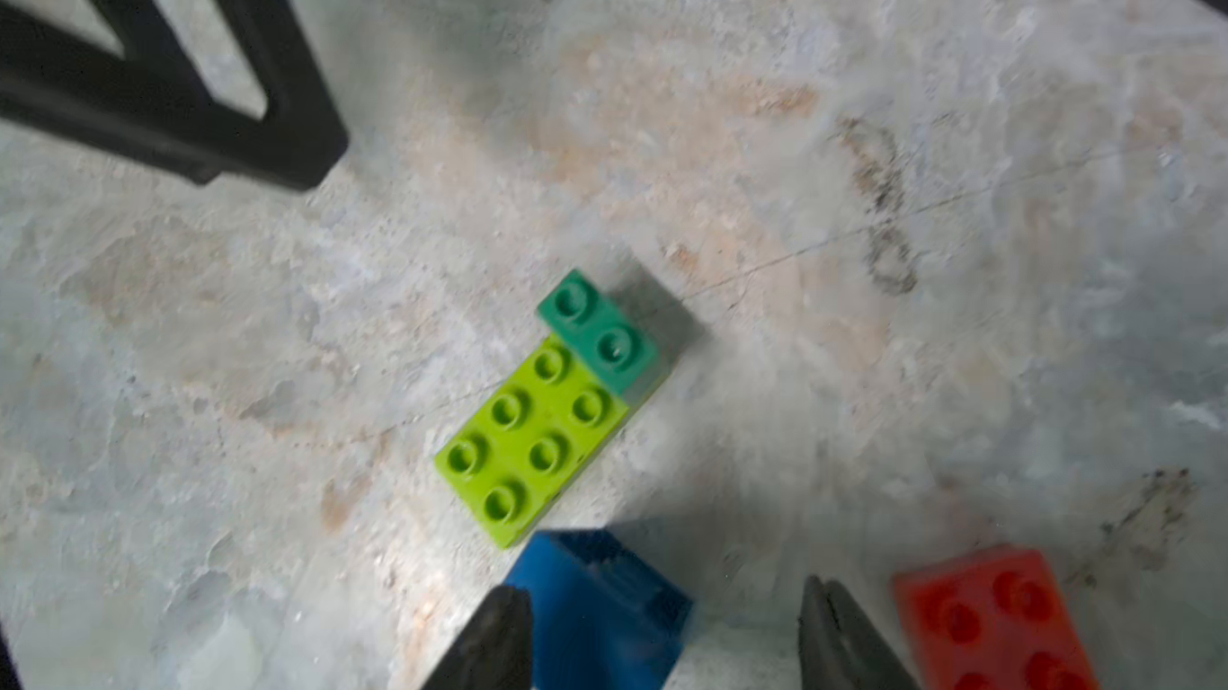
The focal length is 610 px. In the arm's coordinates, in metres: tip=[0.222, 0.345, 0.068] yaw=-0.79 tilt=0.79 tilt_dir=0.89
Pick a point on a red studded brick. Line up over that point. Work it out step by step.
Red studded brick: at (1007, 660)
Where the gripper would land: (681, 568)
Gap right in the image: about 0.070 m
Gap up in the image: about -0.015 m
Image right, in the arm's axes = (cos(yaw), sin(yaw)) = (cos(-0.79), sin(-0.79)) = (0.704, -0.710)
Image up, in the arm's axes = (-sin(yaw), cos(yaw)) = (0.710, 0.704)
Move = gap right * image right + gap up * image up = 0.070 * (0.704, -0.710) + (-0.015) * (0.710, 0.704) = (0.039, -0.060) m
New position = tip + move = (0.222, 0.345) + (0.039, -0.060) = (0.261, 0.285) m
Length of the move = sqrt(0.039^2 + (-0.060)^2) = 0.072 m
Lined up already (within 0.02 m)? 0.072 >= 0.02, so no
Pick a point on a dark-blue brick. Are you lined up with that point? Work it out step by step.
Dark-blue brick: at (600, 635)
Where the gripper would land: (681, 568)
Gap right in the image: about -0.013 m
Gap up in the image: about -0.007 m
Image right, in the arm's axes = (cos(yaw), sin(yaw)) = (cos(-0.79), sin(-0.79)) = (0.704, -0.710)
Image up, in the arm's axes = (-sin(yaw), cos(yaw)) = (0.710, 0.704)
Move = gap right * image right + gap up * image up = -0.013 * (0.704, -0.710) + (-0.007) * (0.710, 0.704) = (-0.014, 0.004) m
New position = tip + move = (0.222, 0.345) + (-0.014, 0.004) = (0.208, 0.349) m
Length of the move = sqrt((-0.014)^2 + 0.004^2) = 0.015 m
Lined up (within 0.02 m)? 0.015 < 0.02, so yes
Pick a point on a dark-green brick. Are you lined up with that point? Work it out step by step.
Dark-green brick: at (600, 325)
Where the gripper would land: (681, 568)
Gap right in the image: about -0.018 m
Gap up in the image: about 0.053 m
Image right, in the arm's axes = (cos(yaw), sin(yaw)) = (cos(-0.79), sin(-0.79)) = (0.704, -0.710)
Image up, in the arm's axes = (-sin(yaw), cos(yaw)) = (0.710, 0.704)
Move = gap right * image right + gap up * image up = -0.018 * (0.704, -0.710) + 0.053 * (0.710, 0.704) = (0.025, 0.050) m
New position = tip + move = (0.222, 0.345) + (0.025, 0.050) = (0.247, 0.395) m
Length of the move = sqrt(0.025^2 + 0.050^2) = 0.056 m
Lined up (within 0.02 m)? 0.056 >= 0.02, so no
